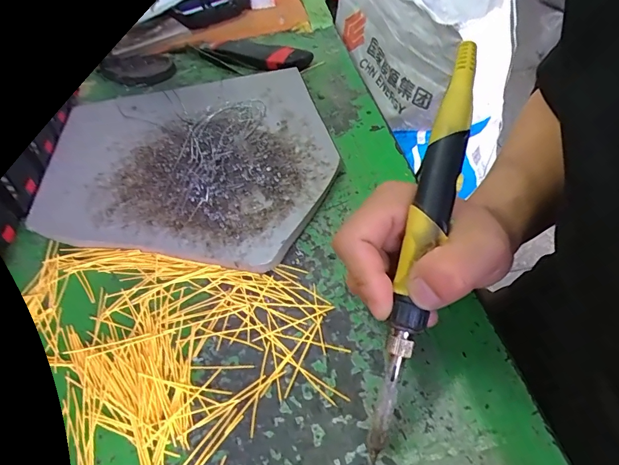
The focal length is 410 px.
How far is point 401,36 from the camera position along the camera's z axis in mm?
557

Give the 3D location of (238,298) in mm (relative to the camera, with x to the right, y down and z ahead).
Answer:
(-46, 43, 264)

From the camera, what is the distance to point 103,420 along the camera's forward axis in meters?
0.216

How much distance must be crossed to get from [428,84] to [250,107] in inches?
11.17

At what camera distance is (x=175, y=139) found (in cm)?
39.3

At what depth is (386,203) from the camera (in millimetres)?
198

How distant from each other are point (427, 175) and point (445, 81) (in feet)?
1.402

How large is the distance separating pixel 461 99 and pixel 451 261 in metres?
0.083

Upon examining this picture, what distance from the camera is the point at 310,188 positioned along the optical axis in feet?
1.052

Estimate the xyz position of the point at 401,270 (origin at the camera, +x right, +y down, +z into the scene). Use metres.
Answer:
(0.043, 0.018, 0.191)

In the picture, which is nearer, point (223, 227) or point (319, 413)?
point (319, 413)

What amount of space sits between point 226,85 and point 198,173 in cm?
16.9

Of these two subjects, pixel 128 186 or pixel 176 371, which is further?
pixel 128 186

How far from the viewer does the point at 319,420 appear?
0.694 feet

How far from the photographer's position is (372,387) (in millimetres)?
220

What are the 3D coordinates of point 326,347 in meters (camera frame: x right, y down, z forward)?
(0.010, 0.067, 0.239)

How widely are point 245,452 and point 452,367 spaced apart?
118mm

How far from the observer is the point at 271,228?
29.5 centimetres

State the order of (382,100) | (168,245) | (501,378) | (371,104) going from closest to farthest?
(501,378) < (168,245) < (371,104) < (382,100)

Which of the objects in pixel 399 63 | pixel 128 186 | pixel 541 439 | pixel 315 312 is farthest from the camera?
pixel 399 63

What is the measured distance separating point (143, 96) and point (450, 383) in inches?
17.41

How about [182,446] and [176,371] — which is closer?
[182,446]

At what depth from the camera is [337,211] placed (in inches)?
12.48
